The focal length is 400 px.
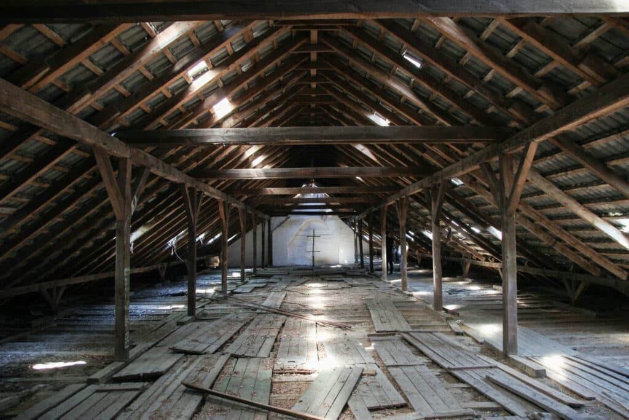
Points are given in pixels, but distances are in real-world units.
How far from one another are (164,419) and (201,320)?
16.6 feet

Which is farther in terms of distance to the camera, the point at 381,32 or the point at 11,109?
the point at 381,32

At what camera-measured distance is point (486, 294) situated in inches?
501

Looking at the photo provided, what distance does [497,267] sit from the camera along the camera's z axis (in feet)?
42.8

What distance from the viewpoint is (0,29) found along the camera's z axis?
3.32 metres

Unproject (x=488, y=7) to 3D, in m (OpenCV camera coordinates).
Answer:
(1.27, -1.47, 2.94)

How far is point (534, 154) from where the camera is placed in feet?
19.3

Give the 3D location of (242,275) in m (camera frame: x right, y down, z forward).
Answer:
(-2.85, 2.62, 16.11)

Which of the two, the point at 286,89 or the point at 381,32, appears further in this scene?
the point at 286,89

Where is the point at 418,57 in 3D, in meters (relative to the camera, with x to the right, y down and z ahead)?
(1.55, -2.26, 6.01)

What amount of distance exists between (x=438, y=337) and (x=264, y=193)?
8.47 metres

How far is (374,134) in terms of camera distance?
21.6 feet

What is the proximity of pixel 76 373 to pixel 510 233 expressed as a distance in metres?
6.72

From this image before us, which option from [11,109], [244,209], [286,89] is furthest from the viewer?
[244,209]

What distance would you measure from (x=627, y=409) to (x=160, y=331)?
23.9 ft

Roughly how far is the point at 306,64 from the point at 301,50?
0.87 meters

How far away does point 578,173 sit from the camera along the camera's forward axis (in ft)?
19.5

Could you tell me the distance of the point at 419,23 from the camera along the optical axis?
5.30 meters

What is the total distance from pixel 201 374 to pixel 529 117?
5.66 m

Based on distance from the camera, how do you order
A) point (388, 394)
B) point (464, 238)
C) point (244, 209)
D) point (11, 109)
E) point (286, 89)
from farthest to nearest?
point (244, 209)
point (464, 238)
point (286, 89)
point (388, 394)
point (11, 109)

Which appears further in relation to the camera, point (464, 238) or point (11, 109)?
point (464, 238)

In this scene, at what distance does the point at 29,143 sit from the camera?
16.4 feet

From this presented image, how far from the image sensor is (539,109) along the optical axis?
535 centimetres
